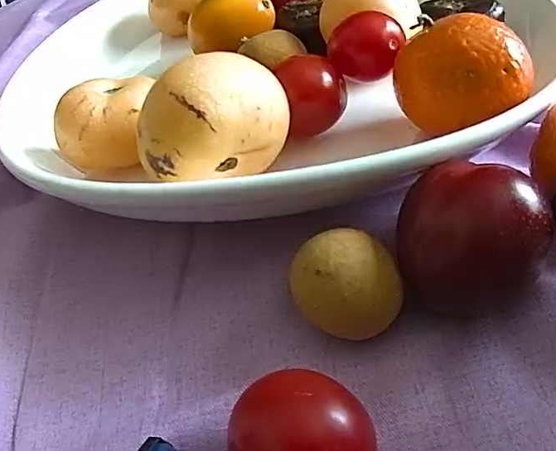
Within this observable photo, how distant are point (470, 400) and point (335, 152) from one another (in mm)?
94

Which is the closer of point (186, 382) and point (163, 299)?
point (186, 382)

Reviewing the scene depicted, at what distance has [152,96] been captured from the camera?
138mm

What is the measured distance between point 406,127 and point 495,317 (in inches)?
3.15

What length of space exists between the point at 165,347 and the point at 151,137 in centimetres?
5.8

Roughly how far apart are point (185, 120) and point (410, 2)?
11.3 cm

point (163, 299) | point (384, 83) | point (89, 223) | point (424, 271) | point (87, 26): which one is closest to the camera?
point (424, 271)

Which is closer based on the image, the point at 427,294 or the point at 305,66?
the point at 427,294

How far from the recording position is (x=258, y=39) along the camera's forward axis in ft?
0.639

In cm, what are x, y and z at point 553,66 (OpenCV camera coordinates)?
(9.8, -6.3, 16.3)

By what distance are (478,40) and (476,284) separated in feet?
0.252

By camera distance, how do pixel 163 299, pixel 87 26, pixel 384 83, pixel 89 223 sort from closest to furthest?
pixel 163 299, pixel 89 223, pixel 384 83, pixel 87 26

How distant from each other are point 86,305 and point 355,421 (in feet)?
0.327

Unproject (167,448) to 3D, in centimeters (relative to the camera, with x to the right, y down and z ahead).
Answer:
(-2.7, 5.0, 10.8)

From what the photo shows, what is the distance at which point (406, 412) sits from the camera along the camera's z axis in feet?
0.372

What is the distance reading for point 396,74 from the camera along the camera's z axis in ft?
0.511

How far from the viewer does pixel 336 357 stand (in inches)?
5.01

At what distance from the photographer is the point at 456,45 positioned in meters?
0.139

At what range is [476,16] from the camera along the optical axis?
14.5 centimetres

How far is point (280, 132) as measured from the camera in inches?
5.86

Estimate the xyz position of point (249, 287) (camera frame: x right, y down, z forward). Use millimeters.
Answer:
(-8, 18, 148)

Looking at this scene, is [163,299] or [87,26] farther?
[87,26]

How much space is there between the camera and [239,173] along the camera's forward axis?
0.493ft
